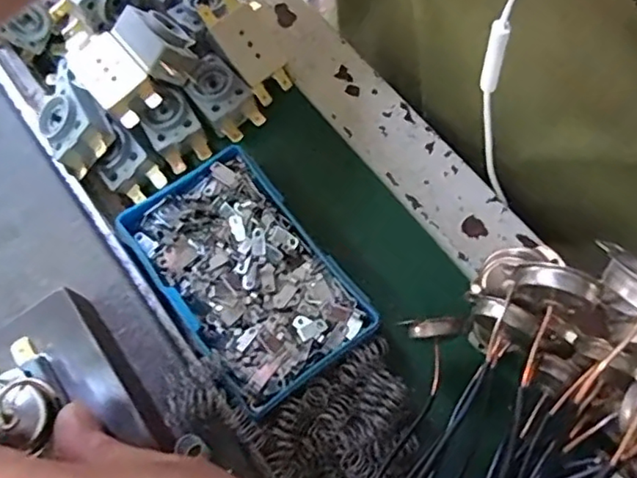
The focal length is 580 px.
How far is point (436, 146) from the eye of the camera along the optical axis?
1.010 feet

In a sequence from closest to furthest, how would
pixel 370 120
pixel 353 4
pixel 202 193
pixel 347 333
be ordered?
1. pixel 347 333
2. pixel 202 193
3. pixel 370 120
4. pixel 353 4

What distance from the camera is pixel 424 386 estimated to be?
26.9 centimetres

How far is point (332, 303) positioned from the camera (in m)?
0.27

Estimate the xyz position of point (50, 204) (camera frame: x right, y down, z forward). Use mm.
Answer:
(-126, -16, 274)

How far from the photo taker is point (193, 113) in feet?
1.00

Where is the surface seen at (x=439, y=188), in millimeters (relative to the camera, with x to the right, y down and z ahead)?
(62, -26, 300)

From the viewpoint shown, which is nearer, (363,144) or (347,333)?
(347,333)

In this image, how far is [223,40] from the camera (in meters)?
0.30

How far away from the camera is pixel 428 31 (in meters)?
0.29

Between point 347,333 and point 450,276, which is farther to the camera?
point 450,276

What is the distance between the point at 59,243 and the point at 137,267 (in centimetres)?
3.7

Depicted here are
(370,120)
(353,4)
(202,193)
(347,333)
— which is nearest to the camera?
(347,333)

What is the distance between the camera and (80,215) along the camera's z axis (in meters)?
0.27

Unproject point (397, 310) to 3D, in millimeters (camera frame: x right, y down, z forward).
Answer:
(38, 35, 283)

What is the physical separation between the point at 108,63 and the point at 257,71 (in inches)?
2.95

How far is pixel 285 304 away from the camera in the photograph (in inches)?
10.59

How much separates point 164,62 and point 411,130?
0.428ft

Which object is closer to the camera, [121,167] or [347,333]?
[347,333]

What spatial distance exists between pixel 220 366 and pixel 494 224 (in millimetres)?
150

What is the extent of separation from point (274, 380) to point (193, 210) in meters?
0.09

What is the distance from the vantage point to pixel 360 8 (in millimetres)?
376

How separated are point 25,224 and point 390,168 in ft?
0.59
